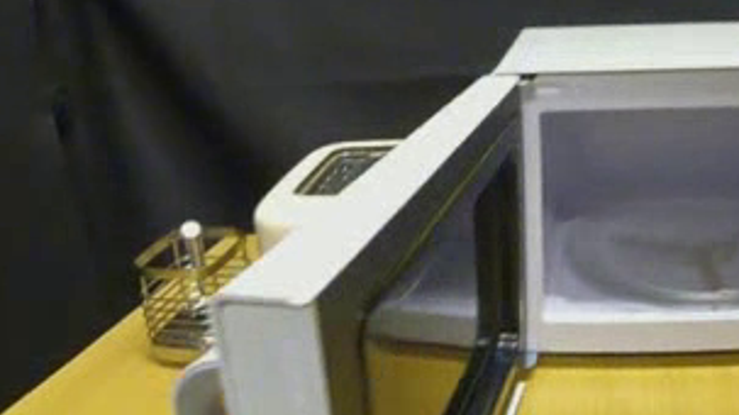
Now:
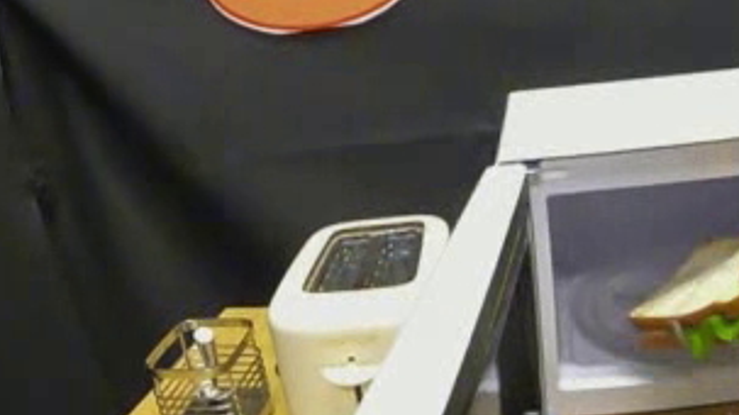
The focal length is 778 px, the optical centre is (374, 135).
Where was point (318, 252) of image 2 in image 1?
[315, 165]
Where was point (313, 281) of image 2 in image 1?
[305, 188]
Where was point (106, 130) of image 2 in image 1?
[128, 54]
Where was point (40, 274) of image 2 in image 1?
[50, 192]
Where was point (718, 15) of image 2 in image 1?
out of view
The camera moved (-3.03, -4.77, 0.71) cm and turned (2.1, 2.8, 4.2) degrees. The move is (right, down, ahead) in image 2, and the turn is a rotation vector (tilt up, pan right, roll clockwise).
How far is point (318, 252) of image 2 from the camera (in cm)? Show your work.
Match in image 1: (315, 165)
Lens distortion: too large to triangulate
Depth by eye ~ 58.2 cm
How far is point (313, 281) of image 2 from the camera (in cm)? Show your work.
Match in image 1: (305, 188)
Lens distortion: too large to triangulate
Depth by eye ~ 52.2 cm
